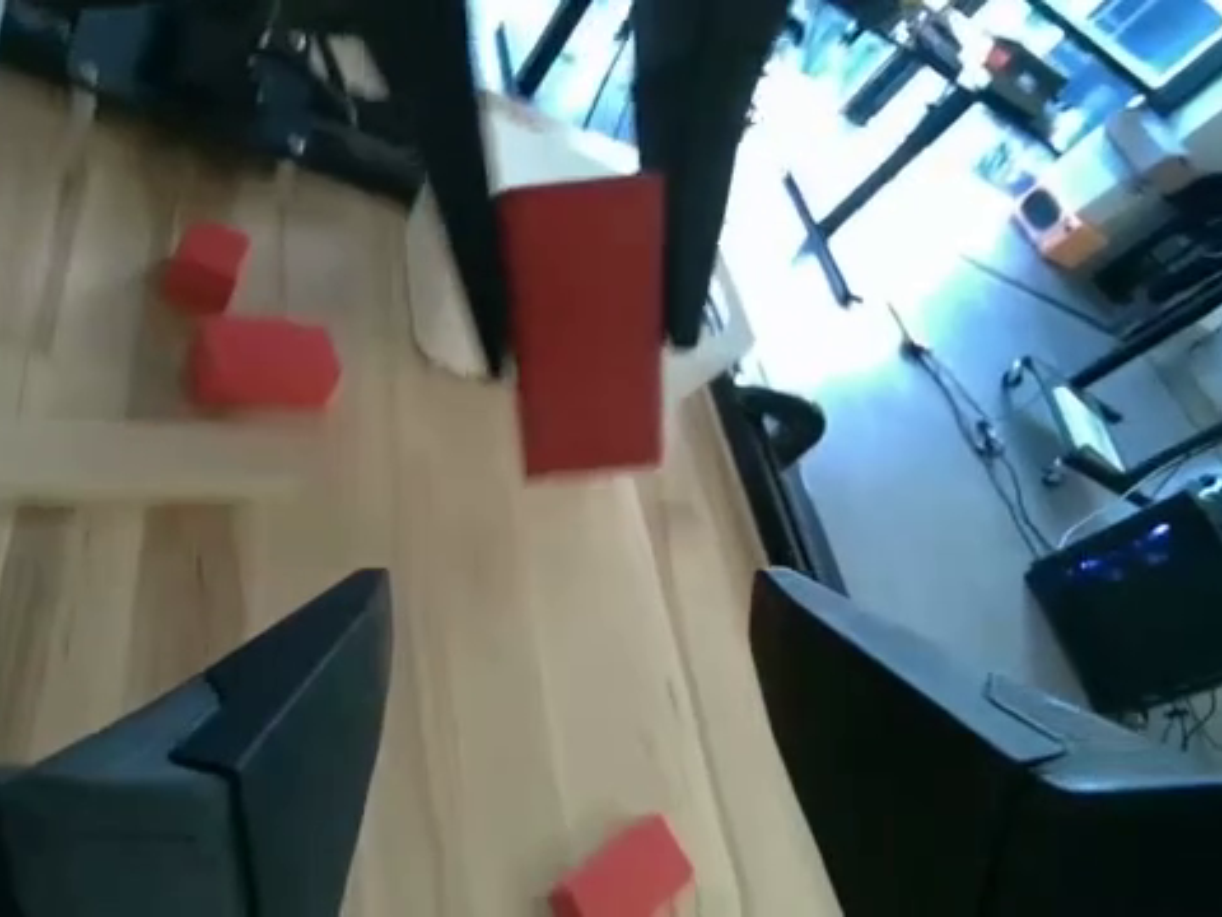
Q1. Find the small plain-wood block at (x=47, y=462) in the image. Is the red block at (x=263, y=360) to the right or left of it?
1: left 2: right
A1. 2

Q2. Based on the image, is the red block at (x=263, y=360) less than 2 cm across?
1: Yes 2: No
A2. 2

